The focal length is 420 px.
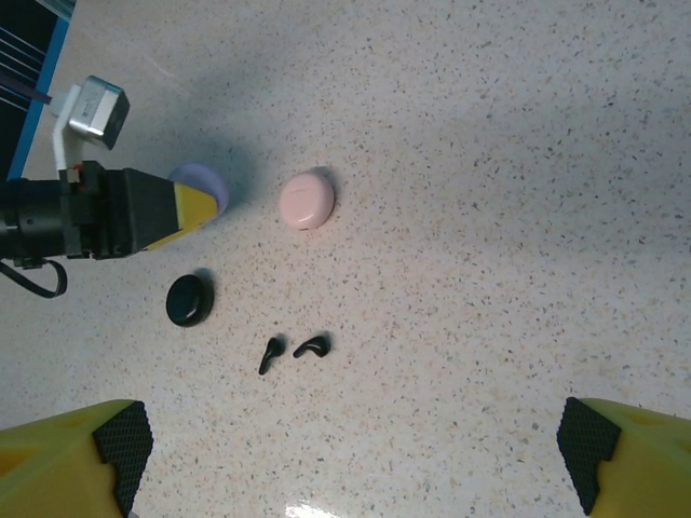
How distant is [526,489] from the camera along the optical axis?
0.778 feet

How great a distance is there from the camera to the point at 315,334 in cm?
32.9

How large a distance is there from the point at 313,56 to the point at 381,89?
0.094 meters

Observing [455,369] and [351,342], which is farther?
[351,342]

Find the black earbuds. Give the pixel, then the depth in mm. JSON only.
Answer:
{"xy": [271, 354], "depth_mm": 331}

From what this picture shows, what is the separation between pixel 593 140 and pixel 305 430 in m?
0.279

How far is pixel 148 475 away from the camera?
0.380 meters

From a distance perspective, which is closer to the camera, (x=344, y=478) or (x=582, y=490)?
(x=582, y=490)

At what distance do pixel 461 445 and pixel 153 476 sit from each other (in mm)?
282

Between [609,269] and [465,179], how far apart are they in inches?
4.26

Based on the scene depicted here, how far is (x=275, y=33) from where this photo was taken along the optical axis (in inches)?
17.27

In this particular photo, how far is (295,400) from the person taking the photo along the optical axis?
32.4cm

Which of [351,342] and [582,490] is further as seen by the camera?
[351,342]

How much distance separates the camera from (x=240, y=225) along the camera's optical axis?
1.304 feet

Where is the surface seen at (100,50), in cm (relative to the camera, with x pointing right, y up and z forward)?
(-37.1, 32.1, 63.0)

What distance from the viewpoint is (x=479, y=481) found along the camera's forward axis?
24.9 cm

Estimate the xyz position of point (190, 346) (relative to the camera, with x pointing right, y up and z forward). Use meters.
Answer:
(-0.145, -0.078, 0.392)

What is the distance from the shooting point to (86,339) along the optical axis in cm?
47.4
